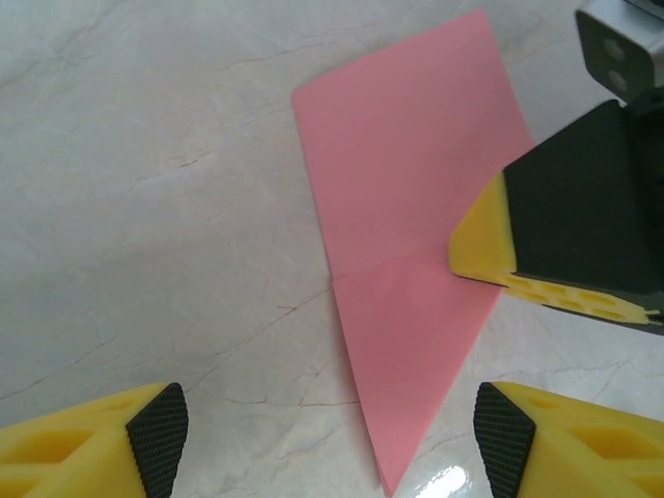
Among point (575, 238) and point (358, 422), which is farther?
point (358, 422)

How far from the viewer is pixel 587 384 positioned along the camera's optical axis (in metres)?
0.217

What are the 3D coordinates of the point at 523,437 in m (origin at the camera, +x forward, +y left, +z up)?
(0.072, -0.035, -0.033)

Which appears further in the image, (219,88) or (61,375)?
(219,88)

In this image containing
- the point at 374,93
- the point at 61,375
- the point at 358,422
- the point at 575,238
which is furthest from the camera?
the point at 374,93

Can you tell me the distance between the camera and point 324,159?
0.205 m

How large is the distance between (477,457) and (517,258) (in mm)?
113

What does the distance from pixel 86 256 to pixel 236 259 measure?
0.058 meters

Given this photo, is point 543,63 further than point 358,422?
Yes

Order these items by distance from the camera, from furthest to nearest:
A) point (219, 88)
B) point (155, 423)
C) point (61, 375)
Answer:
point (219, 88) → point (61, 375) → point (155, 423)

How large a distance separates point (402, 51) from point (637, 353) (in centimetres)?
22.5

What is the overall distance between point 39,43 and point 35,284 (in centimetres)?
10.9

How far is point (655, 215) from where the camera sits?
0.345ft

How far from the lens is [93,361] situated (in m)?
0.149

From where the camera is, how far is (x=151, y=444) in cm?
7.7

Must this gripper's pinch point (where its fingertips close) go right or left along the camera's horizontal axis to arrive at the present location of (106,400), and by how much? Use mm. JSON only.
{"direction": "left", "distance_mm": 44}

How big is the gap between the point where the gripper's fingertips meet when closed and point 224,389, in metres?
0.081

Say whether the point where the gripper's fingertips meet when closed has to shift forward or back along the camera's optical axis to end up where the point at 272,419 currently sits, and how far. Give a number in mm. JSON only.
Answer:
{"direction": "forward", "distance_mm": 69}

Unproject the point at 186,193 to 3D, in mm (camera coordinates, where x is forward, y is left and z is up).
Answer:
(178, 61, 25)

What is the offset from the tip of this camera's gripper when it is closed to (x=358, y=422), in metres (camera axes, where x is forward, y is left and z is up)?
(0.080, -0.013, -0.038)

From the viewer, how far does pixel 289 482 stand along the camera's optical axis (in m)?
0.157

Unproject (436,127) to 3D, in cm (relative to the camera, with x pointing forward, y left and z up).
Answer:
(21.8, -5.9, 6.6)

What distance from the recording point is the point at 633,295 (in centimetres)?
10.2

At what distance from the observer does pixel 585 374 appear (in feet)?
0.716

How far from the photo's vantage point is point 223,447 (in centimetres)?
15.4

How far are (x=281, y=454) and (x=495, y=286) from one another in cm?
10.9

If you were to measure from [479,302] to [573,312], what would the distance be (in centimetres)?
3.4
